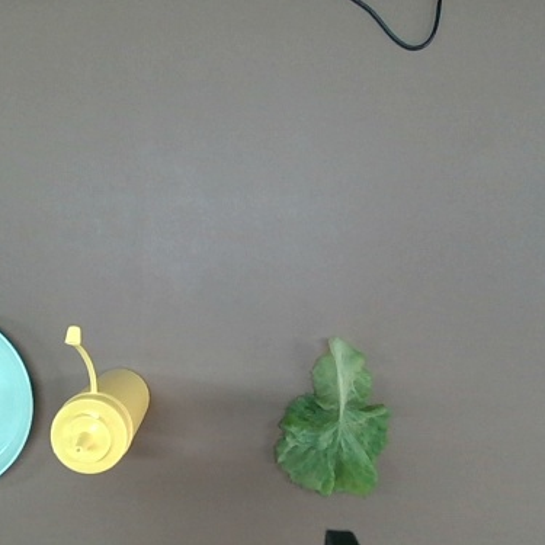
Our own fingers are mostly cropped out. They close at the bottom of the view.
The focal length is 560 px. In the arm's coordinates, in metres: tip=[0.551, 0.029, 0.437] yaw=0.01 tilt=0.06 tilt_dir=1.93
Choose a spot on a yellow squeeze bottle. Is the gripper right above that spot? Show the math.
Yellow squeeze bottle: at (96, 425)
Going straight down, the gripper lands at: (195, 370)
Offset right in the picture ≈ -0.072 m
Offset up in the picture ≈ -0.021 m
Picture right, in the arm's axes = (cos(yaw), sin(yaw)) = (cos(0.01), sin(0.01)) = (1.000, 0.010)
Picture up, in the arm's axes = (-sin(yaw), cos(yaw)) = (-0.010, 1.000)
Move = offset right × picture right + offset up × picture up = -0.072 × (1.000, 0.010) + (-0.021) × (-0.010, 1.000) = (-0.072, -0.022) m
Goal = tip + move = (0.551, 0.029) + (-0.072, -0.022) = (0.479, 0.007) m
Distance to move = √((-0.072)² + (-0.022)²) = 0.075 m
Lined up (within 0.02 m)? 0.075 ≥ 0.02, so no
